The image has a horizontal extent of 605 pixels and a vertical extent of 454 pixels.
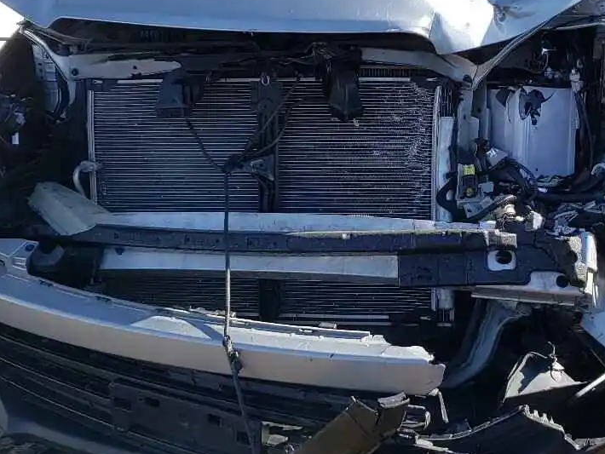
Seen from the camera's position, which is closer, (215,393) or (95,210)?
(215,393)

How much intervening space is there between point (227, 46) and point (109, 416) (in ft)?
3.59

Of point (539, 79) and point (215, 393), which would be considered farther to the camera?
point (539, 79)

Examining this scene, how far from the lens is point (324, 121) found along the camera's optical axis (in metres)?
2.80

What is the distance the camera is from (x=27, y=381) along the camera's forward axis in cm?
274

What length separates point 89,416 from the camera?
104 inches

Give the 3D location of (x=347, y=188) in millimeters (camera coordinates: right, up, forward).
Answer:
(129, 109, 2779)

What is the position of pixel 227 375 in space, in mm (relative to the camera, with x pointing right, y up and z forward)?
(-182, -360, 2342)

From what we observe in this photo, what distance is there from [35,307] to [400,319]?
0.98m

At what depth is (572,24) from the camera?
2736 millimetres

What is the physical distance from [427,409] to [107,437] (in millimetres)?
891

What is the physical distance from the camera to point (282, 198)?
2811mm

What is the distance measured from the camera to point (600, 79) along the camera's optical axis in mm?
2853

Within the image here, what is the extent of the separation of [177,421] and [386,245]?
2.29ft

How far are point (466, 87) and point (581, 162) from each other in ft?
1.39

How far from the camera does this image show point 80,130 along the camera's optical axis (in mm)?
3135

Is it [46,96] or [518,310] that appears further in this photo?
[46,96]

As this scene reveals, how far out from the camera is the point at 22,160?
3047 millimetres

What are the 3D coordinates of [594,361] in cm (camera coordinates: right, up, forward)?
(77, -35, 250)

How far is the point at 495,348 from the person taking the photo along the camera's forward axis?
8.47ft

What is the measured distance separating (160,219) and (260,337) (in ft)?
2.25
